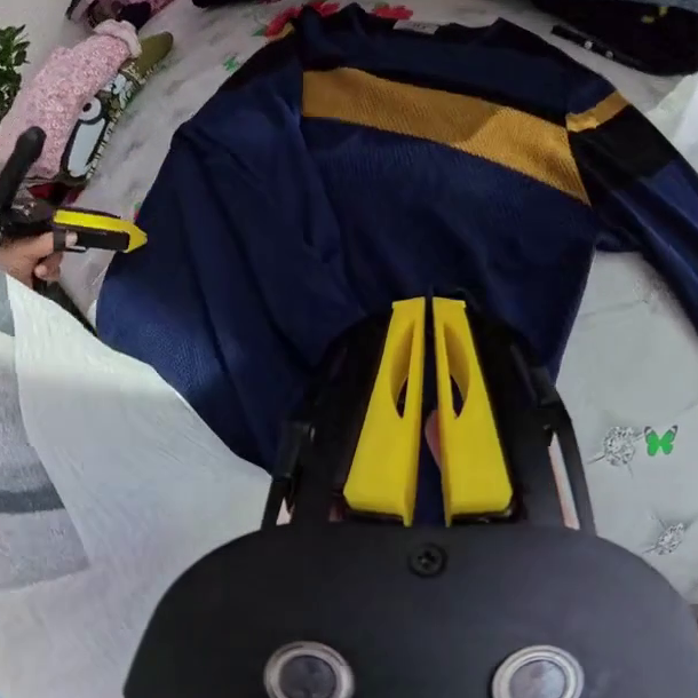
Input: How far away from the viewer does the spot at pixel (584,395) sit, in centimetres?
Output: 20.8 cm.
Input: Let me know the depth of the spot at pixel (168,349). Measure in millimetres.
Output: 322 mm.
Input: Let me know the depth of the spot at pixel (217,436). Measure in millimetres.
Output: 304 mm.
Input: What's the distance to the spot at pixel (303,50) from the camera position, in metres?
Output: 0.311 m.
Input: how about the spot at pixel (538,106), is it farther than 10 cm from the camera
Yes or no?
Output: Yes.
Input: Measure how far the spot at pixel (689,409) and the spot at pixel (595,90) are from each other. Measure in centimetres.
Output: 34.5 cm.
